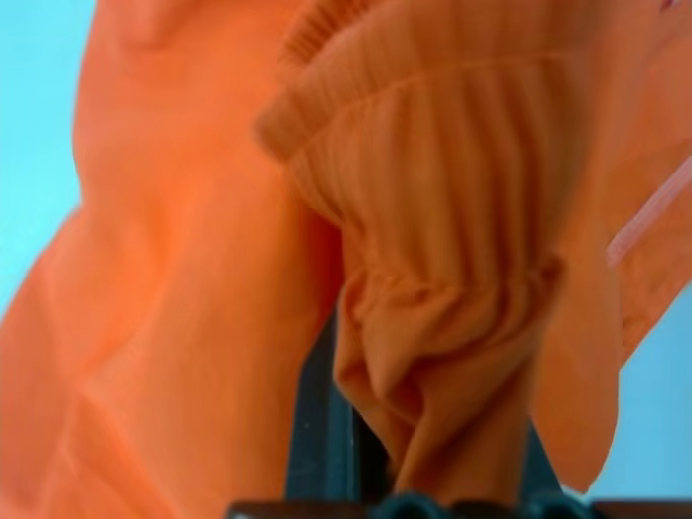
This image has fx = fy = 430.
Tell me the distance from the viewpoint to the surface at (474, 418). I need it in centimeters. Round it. 7 cm
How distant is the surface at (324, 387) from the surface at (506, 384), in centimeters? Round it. 3 cm
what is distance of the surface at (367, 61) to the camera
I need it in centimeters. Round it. 7 cm
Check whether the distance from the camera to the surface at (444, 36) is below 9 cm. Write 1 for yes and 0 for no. 1
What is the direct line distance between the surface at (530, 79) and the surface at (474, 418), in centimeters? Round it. 6 cm
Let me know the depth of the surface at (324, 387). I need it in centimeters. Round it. 7 cm
